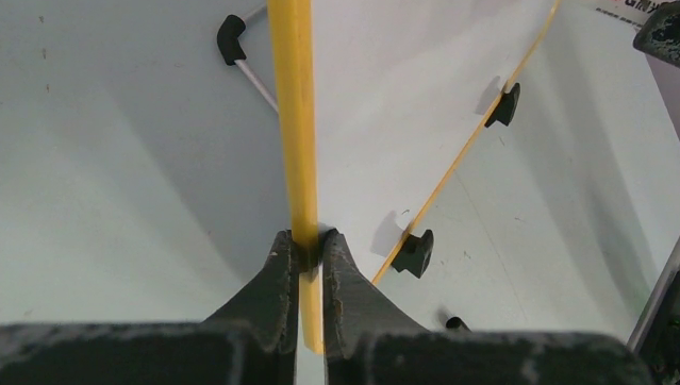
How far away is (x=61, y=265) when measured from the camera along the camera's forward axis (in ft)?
0.577

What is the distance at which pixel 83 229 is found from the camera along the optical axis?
0.599 feet

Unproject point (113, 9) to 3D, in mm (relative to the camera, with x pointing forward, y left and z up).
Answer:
(203, 104, 84)

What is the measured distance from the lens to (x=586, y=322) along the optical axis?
1.319 ft

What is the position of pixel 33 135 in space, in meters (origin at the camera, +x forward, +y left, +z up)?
(0.177, 0.123, 0.023)

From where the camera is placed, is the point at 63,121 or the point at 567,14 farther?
the point at 567,14

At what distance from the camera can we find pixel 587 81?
0.481m

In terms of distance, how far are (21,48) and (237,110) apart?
0.096 meters

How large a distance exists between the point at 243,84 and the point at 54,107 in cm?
8.9

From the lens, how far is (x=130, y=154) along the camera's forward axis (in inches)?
7.80

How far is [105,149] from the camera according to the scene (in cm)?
19.2

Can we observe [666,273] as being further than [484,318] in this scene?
Yes

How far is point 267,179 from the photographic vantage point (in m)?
0.238

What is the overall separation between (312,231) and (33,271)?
0.395 ft

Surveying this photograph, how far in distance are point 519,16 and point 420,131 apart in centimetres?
10.7

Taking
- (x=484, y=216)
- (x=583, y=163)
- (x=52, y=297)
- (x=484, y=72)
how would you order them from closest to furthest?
(x=52, y=297) < (x=484, y=72) < (x=484, y=216) < (x=583, y=163)

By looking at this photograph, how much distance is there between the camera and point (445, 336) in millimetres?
35

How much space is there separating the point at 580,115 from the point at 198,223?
1.319ft

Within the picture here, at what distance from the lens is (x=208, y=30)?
0.756ft

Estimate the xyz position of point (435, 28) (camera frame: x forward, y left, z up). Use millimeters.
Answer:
(143, -30, 51)

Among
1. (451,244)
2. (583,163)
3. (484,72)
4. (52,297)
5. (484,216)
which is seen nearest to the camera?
(52,297)

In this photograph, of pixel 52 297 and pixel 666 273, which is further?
pixel 666 273

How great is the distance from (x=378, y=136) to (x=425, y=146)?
61 millimetres
